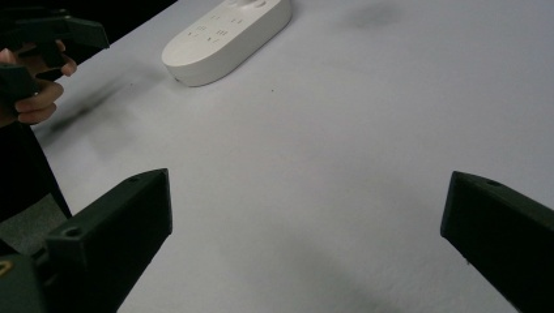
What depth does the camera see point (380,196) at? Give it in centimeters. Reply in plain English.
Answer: Close to 17.2 cm.
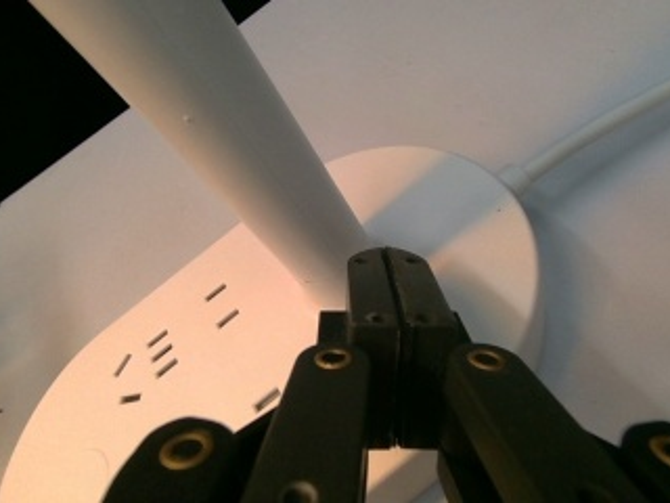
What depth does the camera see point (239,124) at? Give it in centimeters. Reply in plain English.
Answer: Close to 7.7 cm.
